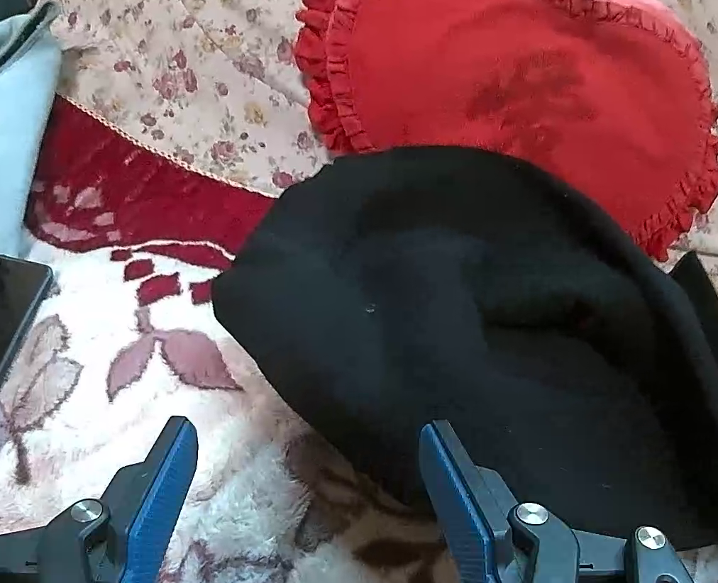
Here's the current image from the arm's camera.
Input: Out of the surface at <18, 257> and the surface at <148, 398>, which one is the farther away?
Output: The surface at <18, 257>
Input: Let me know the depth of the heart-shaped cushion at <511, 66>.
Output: 300mm
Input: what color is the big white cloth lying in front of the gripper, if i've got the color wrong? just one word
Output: black
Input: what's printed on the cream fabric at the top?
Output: small flowers
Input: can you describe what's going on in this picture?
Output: a gripper with two fingers is reaching over a soft blanket with a piece of black cloth bunched up on it. behind the cloth there's a red cushion with a frilly edge, lying on floral fabric. a dark device and some light blue material poke in from the left.
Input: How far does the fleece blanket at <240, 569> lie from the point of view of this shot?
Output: 149mm
